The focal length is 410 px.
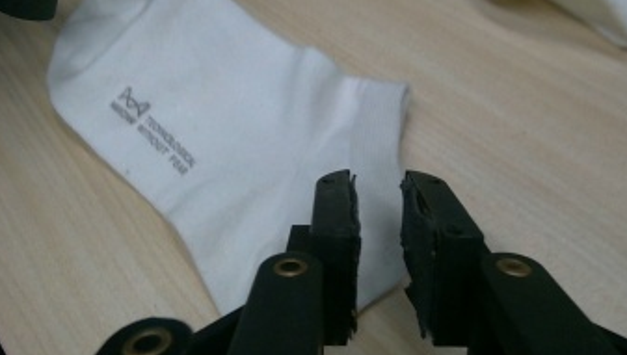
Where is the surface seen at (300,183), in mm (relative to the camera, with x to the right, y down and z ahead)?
(-4, 2, 138)

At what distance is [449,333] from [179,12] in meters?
0.16

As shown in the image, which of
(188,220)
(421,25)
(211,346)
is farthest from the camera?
(421,25)

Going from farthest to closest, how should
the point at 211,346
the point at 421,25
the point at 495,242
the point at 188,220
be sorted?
the point at 421,25 > the point at 188,220 > the point at 495,242 > the point at 211,346

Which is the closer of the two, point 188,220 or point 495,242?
point 495,242

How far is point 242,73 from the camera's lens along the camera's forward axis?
0.525 ft

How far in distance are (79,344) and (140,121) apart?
79 millimetres

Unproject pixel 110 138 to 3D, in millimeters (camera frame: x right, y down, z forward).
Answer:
(-76, -15, 157)

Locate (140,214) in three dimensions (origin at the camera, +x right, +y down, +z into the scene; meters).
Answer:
(-0.059, 0.013, 0.143)

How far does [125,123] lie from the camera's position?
0.16 meters

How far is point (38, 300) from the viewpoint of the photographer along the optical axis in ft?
0.44

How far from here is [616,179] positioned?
12.1 centimetres

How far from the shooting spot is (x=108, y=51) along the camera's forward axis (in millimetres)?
171

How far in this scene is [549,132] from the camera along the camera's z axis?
13.2cm

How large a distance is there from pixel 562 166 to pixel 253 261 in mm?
104

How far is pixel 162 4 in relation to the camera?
0.17m

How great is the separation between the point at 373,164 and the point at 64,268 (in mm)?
107

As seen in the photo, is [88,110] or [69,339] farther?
[88,110]

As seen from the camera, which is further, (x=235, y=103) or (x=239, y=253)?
(x=235, y=103)

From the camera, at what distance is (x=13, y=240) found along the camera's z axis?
146 mm

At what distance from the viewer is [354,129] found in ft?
0.45

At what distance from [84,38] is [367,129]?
133 millimetres

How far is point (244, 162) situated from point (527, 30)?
12.0 centimetres
